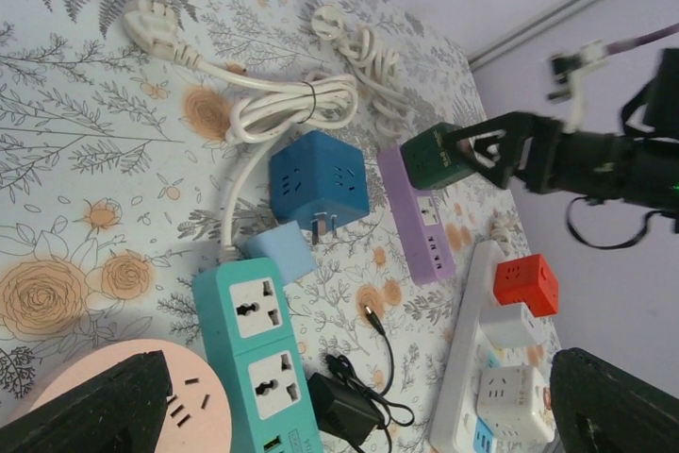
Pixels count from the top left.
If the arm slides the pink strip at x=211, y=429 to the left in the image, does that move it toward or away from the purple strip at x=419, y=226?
away from
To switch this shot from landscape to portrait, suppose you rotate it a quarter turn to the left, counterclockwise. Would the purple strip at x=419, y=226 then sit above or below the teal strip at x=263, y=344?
above
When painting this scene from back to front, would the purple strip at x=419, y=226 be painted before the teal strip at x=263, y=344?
yes
